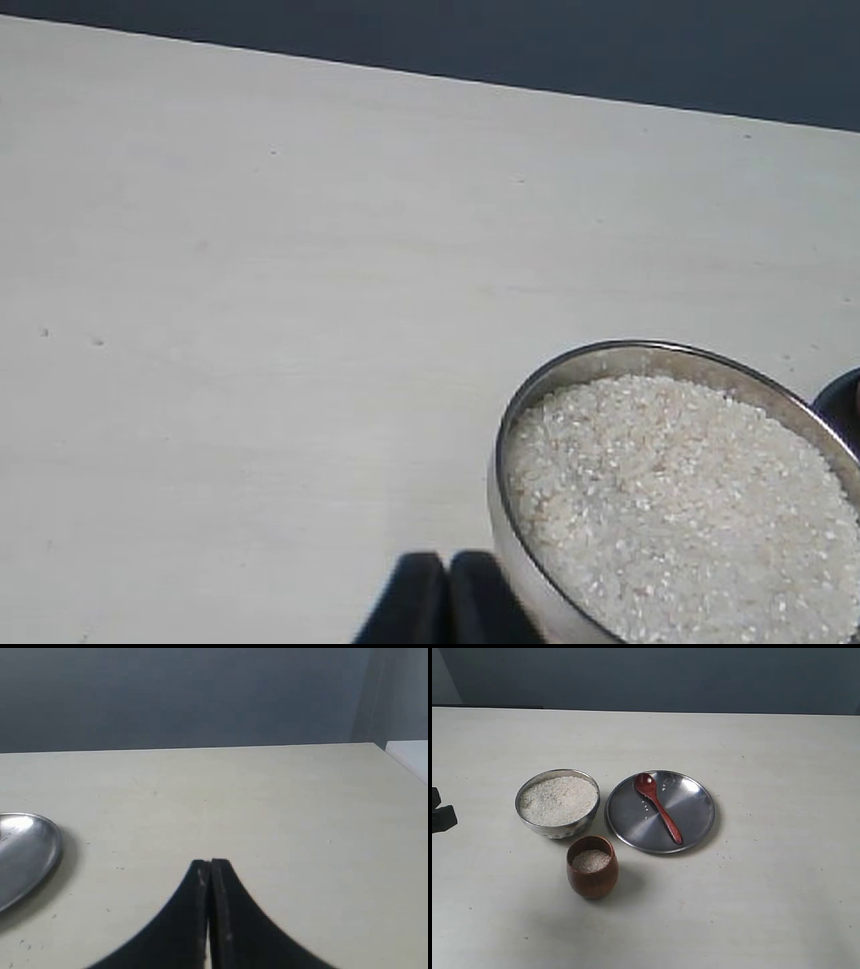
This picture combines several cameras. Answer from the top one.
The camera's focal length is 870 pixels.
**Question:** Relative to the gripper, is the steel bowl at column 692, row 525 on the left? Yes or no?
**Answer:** No

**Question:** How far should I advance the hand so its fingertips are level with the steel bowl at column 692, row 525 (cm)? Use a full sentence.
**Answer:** In the pointing direction, the distance still to close between the jaws and the steel bowl at column 692, row 525 is 15.9 cm.

